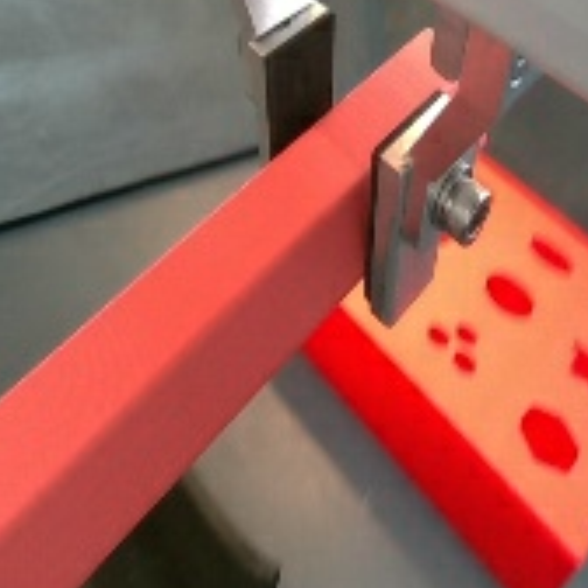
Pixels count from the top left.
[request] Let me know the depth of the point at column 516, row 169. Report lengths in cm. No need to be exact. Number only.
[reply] 53
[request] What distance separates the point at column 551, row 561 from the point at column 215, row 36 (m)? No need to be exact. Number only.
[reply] 0.41
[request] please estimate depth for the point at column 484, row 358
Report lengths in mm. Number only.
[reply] 328
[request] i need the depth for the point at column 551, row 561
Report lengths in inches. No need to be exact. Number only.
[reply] 10
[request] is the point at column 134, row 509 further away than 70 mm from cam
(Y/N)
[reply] Y
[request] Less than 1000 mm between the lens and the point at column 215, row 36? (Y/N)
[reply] Y
